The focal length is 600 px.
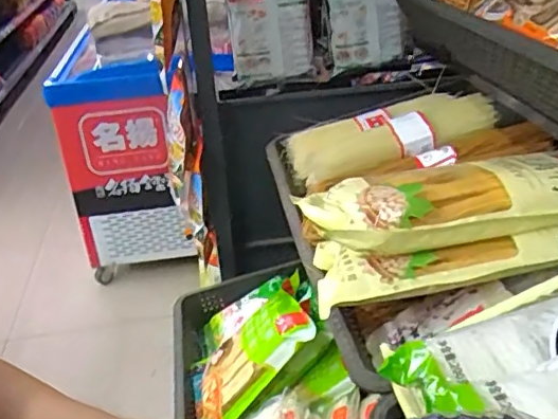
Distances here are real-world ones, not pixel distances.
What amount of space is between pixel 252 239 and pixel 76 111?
1.235 m

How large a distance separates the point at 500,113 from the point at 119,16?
2.070 m

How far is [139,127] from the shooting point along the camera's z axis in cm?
202.5

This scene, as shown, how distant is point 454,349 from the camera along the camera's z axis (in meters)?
0.437

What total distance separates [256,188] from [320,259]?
0.392 m

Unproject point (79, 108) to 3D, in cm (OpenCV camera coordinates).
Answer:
(-69.1, -35.1, 207.7)

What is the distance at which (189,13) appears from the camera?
0.972m

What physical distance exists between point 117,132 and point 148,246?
0.464m

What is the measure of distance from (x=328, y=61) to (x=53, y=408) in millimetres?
891

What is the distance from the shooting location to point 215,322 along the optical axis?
3.509 ft

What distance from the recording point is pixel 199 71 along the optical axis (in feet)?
3.345

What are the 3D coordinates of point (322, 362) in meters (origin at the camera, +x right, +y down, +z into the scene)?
(0.061, 0.216, 0.857)

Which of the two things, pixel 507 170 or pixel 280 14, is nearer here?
pixel 507 170

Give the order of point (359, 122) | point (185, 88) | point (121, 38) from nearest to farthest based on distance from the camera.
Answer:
point (359, 122)
point (185, 88)
point (121, 38)

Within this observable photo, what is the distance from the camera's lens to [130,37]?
2537 mm

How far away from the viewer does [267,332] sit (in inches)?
33.00

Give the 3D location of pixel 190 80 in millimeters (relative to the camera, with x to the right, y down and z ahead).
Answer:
(-155, -224, 1048)

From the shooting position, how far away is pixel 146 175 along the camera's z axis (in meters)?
2.092

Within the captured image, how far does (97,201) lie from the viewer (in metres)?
2.136

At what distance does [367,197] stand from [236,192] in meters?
0.520

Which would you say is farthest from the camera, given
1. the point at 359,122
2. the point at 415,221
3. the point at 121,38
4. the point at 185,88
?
the point at 121,38

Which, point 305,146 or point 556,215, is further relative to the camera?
point 305,146

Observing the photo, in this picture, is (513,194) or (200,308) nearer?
(513,194)
